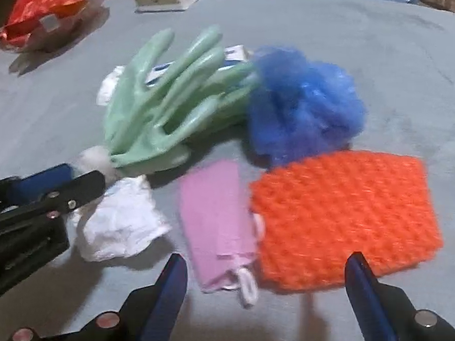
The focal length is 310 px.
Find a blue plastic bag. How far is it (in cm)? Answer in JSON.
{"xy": [301, 105], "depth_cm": 19.3}
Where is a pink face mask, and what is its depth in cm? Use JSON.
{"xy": [217, 224], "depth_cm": 17.7}
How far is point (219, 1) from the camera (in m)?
0.49
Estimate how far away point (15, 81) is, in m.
0.43
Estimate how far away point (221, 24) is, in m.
0.42
